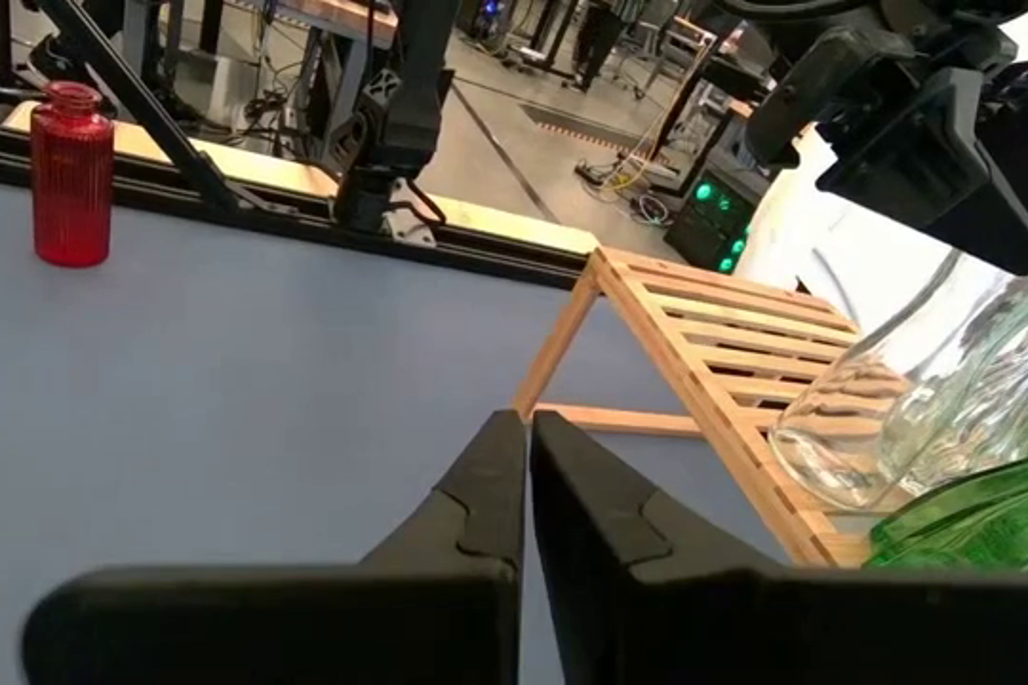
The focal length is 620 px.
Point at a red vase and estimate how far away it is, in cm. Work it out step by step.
Pixel: (69, 132)
Endpoints: (72, 82), (72, 265)
Size in the image = 265 - 82 = 183 px
True size ≈ 13.3 cm
Distance from the camera = focal length * true size / size in the image = 620 * 13.3 / 183 = 45.1 cm
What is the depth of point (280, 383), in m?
0.47
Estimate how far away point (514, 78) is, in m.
5.00
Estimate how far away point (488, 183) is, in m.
3.24
